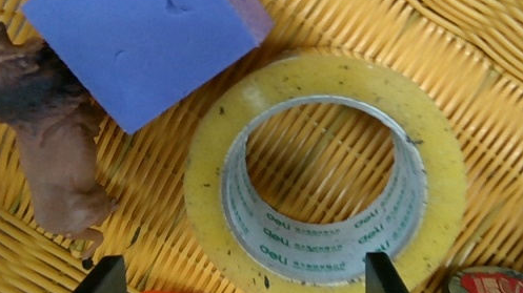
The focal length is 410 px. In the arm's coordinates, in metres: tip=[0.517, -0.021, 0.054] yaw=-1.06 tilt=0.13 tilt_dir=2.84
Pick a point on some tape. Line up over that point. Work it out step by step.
Tape: at (296, 265)
Where the gripper would land: (250, 246)
Error right in the picture ≈ 0.020 m
Error up in the picture ≈ -0.012 m
Picture right, in the arm's axes = (cos(yaw), sin(yaw)) = (cos(-1.06), sin(-1.06)) = (0.489, -0.872)
Picture up, in the arm's axes = (-sin(yaw), cos(yaw)) = (0.872, 0.489)
Move = error right * picture right + error up * picture up = 0.020 * (0.489, -0.872) + (-0.012) * (0.872, 0.489) = (-0.001, -0.023) m
Goal = tip + move = (0.517, -0.021) + (-0.001, -0.023) = (0.516, -0.044) m
Length of the move = sqrt((-0.001)^2 + (-0.023)^2) = 0.023 m
Lined up before moving (within 0.02 m)? 0.023 >= 0.02, so no
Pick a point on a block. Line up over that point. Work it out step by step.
Block: at (151, 11)
Where the gripper would land: (250, 246)
Error right in the picture ≈ -0.028 m
Error up in the picture ≈ 0.097 m
Picture right, in the arm's axes = (cos(yaw), sin(yaw)) = (cos(-1.06), sin(-1.06)) = (0.489, -0.872)
Picture up, in the arm's axes = (-sin(yaw), cos(yaw)) = (0.872, 0.489)
Move = error right * picture right + error up * picture up = -0.028 * (0.489, -0.872) + 0.097 * (0.872, 0.489) = (0.071, 0.072) m
Goal = tip + move = (0.517, -0.021) + (0.071, 0.072) = (0.588, 0.051) m
Length of the move = sqrt(0.071^2 + 0.072^2) = 0.101 m
Lined up before moving (within 0.02 m)? 0.101 >= 0.02, so no
